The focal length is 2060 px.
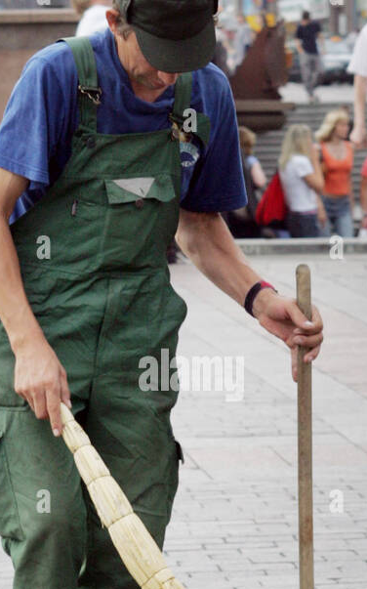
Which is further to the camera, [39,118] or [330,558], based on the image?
[330,558]

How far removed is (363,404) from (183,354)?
5.05ft

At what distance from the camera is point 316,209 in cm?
1676

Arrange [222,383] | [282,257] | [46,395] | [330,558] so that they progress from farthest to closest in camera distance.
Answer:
1. [282,257]
2. [222,383]
3. [330,558]
4. [46,395]

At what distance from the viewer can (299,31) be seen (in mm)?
41959

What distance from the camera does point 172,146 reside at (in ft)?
13.6

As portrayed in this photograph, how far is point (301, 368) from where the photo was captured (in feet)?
14.0

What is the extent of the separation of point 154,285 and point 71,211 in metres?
0.24

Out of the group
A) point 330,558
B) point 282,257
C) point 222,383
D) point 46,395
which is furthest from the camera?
point 282,257

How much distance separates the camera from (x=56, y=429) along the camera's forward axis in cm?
395

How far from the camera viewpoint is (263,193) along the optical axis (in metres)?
17.2

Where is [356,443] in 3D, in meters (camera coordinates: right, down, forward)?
(0.69, 0.60, 8.18)

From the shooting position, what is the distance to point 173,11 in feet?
12.8

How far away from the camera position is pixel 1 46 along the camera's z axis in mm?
16012

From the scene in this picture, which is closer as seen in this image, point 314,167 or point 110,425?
point 110,425

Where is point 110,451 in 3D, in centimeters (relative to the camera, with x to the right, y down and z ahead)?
(-15, 32, 419)

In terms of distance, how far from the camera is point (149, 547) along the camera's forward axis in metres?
3.95

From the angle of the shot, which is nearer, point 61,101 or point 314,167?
point 61,101

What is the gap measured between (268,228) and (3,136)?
12741 millimetres

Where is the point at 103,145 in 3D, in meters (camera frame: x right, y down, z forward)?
(-0.16, -0.29, 4.07)

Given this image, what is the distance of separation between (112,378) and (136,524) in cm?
33

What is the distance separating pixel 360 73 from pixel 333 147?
5.54 metres

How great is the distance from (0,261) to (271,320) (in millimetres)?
650
